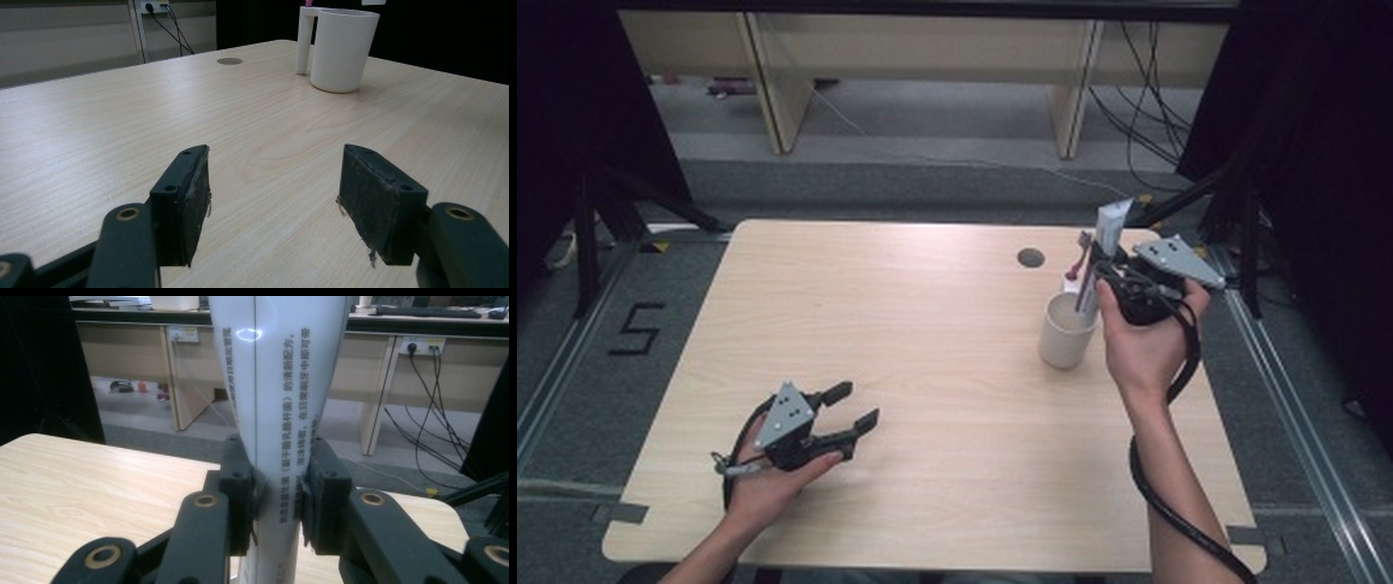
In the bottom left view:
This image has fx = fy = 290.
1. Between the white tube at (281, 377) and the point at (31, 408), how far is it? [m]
about 1.664 m
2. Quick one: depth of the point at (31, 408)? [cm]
about 132.7 cm
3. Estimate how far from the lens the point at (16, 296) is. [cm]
about 110.8 cm
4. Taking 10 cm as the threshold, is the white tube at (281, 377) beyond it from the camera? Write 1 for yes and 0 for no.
0
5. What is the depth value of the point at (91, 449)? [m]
about 0.532 m
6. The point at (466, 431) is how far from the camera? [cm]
about 164.5 cm
